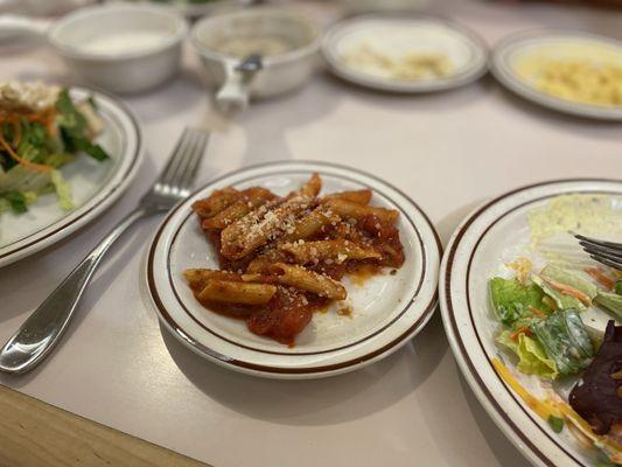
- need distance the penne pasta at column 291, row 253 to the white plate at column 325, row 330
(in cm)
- 5 cm.
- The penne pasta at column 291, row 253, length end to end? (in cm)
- 13 cm.
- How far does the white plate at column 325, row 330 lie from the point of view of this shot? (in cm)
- 42 cm.
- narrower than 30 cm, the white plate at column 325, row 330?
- Yep.
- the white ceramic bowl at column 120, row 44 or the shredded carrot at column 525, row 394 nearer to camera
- The shredded carrot.
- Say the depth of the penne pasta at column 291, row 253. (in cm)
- 44 cm.
